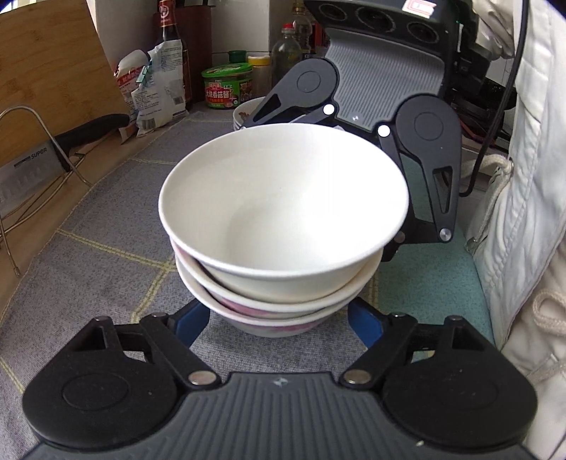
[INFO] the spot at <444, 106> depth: 11.5 cm
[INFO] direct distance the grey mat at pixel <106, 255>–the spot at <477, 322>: 31.6 cm
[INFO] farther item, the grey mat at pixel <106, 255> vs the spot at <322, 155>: the grey mat at pixel <106, 255>
